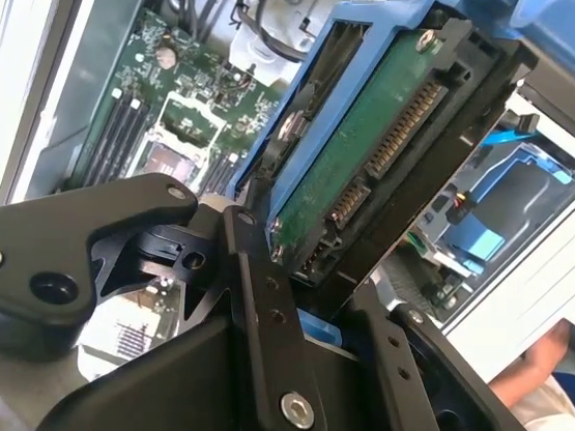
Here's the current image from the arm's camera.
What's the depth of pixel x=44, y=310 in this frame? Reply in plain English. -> About 6 centimetres.
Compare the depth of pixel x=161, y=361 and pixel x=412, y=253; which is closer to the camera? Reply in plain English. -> Pixel x=161, y=361 is closest.
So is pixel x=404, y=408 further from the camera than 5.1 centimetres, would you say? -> Yes
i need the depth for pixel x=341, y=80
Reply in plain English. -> Somewhere near 13 centimetres.
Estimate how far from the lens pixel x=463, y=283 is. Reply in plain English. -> 41 centimetres or so.
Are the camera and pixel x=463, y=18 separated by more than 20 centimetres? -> No
